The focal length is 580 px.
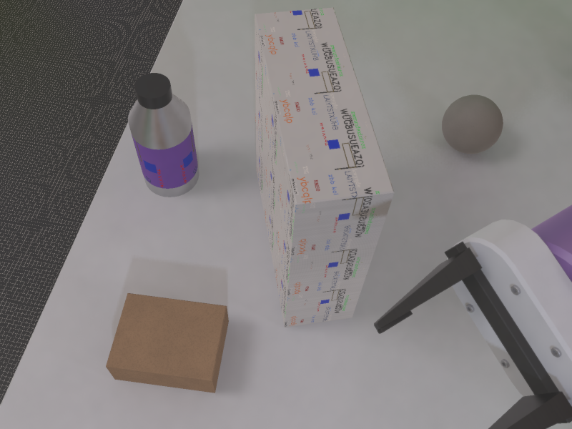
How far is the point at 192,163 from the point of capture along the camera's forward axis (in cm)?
56.2

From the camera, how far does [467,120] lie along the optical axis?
579 mm

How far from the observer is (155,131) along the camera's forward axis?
0.50 meters

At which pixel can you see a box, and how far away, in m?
(169, 342), 0.463 m

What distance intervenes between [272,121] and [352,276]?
0.435 feet

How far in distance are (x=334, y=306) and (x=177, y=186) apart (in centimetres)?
19.7

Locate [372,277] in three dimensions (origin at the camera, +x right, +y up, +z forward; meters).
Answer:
(0.080, -0.058, 0.541)

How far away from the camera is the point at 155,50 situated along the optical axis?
5.693 ft

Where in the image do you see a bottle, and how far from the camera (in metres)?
[163, 137], 0.506 metres

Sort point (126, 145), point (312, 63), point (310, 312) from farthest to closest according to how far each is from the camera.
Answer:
1. point (126, 145)
2. point (310, 312)
3. point (312, 63)

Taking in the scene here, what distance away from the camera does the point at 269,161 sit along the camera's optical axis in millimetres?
464

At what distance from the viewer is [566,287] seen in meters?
0.28

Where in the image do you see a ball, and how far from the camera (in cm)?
(472,124), 57.8 cm

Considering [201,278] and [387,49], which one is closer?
[201,278]

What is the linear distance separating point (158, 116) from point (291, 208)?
19.0 centimetres

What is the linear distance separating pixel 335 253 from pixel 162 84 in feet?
0.69

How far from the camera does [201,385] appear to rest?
1.521 ft

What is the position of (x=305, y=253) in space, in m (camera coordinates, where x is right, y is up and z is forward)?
(0.014, -0.027, 0.399)

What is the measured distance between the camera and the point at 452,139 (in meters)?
0.60

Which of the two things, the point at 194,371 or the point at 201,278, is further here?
the point at 201,278
